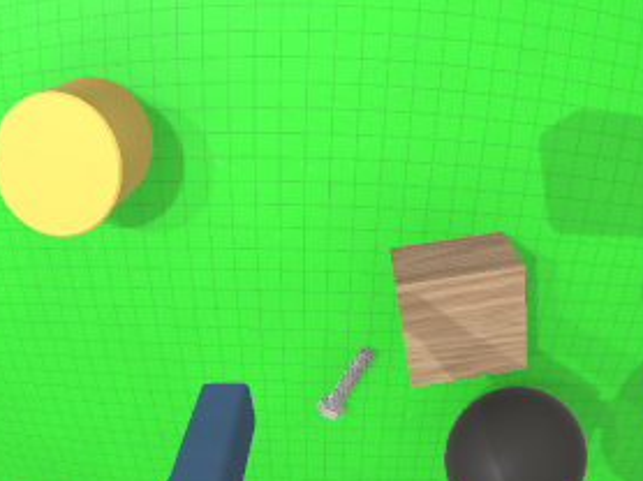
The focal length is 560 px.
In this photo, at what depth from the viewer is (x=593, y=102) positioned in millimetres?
170

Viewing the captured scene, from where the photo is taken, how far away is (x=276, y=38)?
168mm

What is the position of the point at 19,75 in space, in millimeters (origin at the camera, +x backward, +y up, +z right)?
(-173, 60, -105)

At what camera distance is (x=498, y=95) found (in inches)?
6.75

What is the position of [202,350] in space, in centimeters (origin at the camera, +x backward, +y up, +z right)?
(-21.5, -4.2, -4.7)

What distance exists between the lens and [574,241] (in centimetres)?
19.0

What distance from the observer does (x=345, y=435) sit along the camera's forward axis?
231 mm

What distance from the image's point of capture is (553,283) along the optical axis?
0.647 feet

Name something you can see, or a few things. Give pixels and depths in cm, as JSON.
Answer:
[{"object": "block", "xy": [461, 308], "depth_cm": 17.1}, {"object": "ball", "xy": [516, 459], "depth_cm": 17.2}, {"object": "cylinder", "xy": [70, 156], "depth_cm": 15.4}, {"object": "bolt", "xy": [343, 385], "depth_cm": 21.1}]

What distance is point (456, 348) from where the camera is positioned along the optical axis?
177mm

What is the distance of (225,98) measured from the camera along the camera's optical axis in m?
0.176
